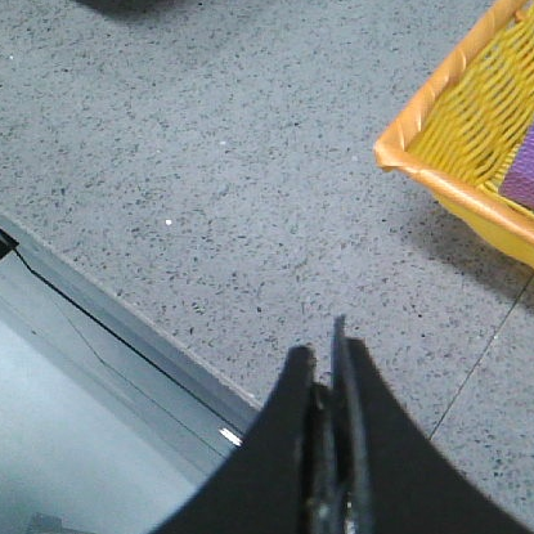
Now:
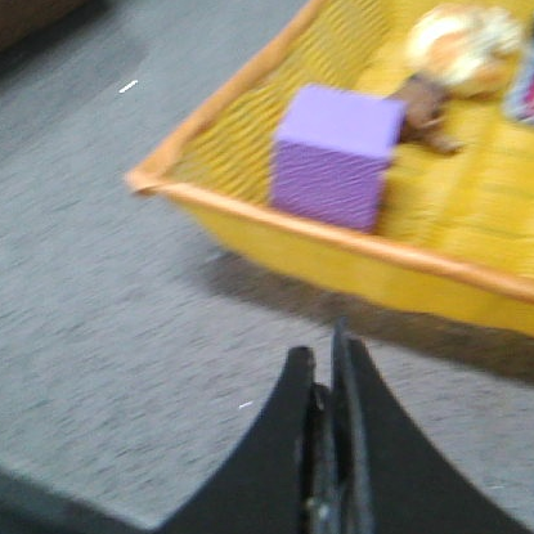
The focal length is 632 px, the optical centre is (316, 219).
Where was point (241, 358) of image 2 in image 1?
[456, 335]
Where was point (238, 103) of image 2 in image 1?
[494, 48]
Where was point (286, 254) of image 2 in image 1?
[530, 252]
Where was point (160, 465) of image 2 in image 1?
hidden
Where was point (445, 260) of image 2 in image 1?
out of view
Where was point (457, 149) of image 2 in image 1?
out of view
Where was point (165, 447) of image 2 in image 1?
hidden
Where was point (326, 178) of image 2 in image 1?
out of view
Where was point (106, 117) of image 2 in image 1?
[334, 19]
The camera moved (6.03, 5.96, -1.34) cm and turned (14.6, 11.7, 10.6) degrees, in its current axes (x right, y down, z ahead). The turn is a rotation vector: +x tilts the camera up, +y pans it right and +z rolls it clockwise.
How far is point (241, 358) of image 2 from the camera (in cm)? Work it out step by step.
Match in image 1: (456, 335)
Lens distortion: small
Without the rotation = (456, 335) rotated by (-14.6, -11.7, -10.6) degrees = (366, 489)
Parallax in y = 489 − 358 = 131 px
Pixels from centre = 489 − 219 = 270 px
Depth = (focal length × move down − pixels from centre × move ahead) / parallax = (632 × 5.96 − 270 × (-1.34)) / 131 = (3766.72 − (-361.8)) / 131 = 4128.52 / 131 = 31.5 cm
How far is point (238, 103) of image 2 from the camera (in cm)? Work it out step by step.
Match in image 1: (494, 48)
Lens distortion: small
Without the rotation = (494, 48) rotated by (-14.6, -11.7, -10.6) degrees = (339, 199)
Parallax in x = 339 − 238 = 101 px
Pixels from centre = 339 − 316 = 23 px
Depth = (focal length × move right − pixels from centre × move ahead) / parallax = (632 × 6.03 − 23 × (-1.34)) / 101 = (3810.96 − (-30.82)) / 101 = 3841.78 / 101 = 38.0 cm
